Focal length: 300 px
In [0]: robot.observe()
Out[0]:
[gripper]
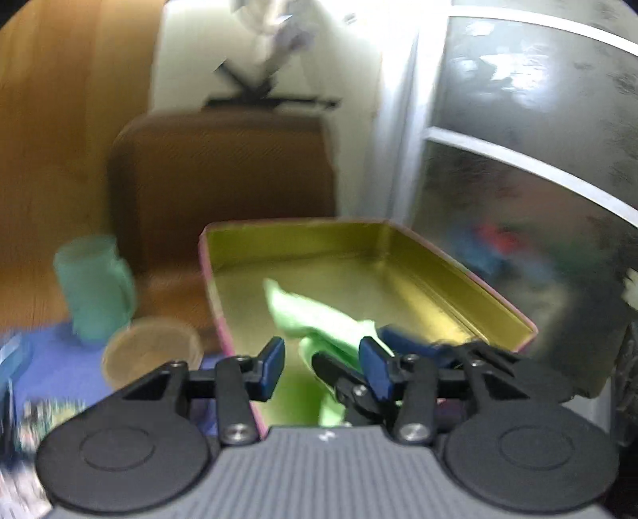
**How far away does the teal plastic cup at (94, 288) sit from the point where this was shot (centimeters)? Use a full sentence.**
The teal plastic cup at (94, 288) has a depth from the camera of 23.7 cm.

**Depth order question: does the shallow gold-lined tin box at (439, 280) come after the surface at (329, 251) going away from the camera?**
nope

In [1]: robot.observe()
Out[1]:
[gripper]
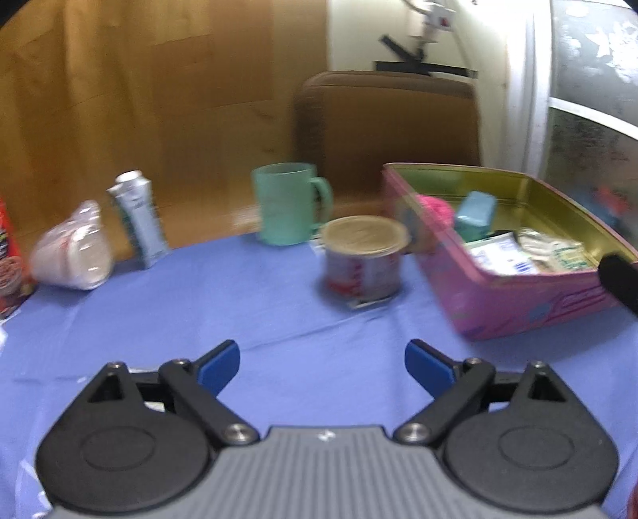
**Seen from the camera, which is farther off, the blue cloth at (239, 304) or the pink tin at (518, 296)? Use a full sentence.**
Of the blue cloth at (239, 304) and the pink tin at (518, 296), the one with the larger depth is the blue cloth.

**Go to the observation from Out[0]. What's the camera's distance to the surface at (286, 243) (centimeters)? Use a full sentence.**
From the lens, the surface at (286, 243) is about 42.0 cm away.

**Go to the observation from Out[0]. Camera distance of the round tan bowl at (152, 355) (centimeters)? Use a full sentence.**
The z-distance from the camera to the round tan bowl at (152, 355) is 19.0 cm.

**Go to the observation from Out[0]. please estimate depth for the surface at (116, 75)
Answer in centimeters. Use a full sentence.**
The distance between the lens and the surface at (116, 75) is 22.4 cm.

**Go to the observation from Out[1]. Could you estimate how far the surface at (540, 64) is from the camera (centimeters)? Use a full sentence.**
From where the picture was taken, the surface at (540, 64) is about 38.0 cm away.

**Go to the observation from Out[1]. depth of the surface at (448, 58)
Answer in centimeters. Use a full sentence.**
Measured from the camera, the surface at (448, 58) is 40.2 cm away.

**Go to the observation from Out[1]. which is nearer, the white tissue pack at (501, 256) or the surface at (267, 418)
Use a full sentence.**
Of the white tissue pack at (501, 256) and the surface at (267, 418), the one in front from the camera's view is the surface at (267, 418).

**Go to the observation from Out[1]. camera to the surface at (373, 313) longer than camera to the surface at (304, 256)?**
nope

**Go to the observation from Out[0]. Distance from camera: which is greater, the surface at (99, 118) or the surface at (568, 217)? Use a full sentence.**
As for the surface at (99, 118) and the surface at (568, 217), the farther away is the surface at (568, 217).

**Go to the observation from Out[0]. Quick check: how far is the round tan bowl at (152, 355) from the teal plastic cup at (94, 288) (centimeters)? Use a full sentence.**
The actual distance between the round tan bowl at (152, 355) and the teal plastic cup at (94, 288) is close to 12.7 cm.

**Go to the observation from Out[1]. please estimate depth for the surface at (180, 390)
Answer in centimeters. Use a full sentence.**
The distance from the camera to the surface at (180, 390) is 7.2 cm.

